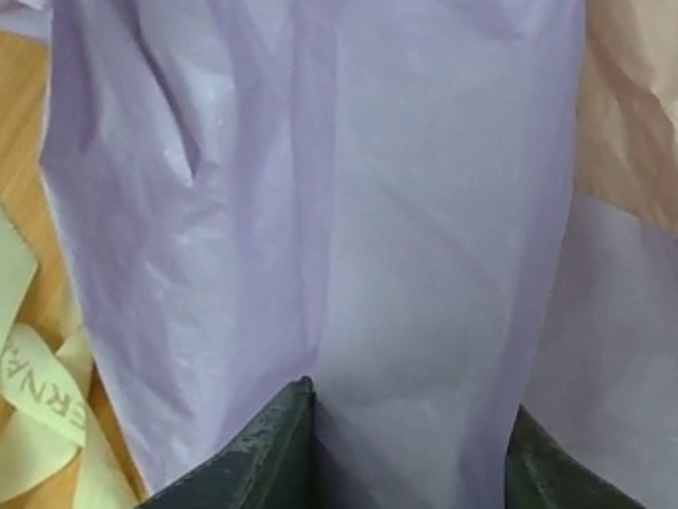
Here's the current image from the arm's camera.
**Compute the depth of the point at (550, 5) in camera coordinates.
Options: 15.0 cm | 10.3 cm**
15.0 cm

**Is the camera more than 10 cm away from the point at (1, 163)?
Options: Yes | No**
Yes

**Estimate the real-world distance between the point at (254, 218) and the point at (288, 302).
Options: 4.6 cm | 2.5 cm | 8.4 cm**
2.5 cm

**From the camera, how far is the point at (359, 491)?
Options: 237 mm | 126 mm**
126 mm

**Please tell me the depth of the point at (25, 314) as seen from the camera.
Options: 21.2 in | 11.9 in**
11.9 in

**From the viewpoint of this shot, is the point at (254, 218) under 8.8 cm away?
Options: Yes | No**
No

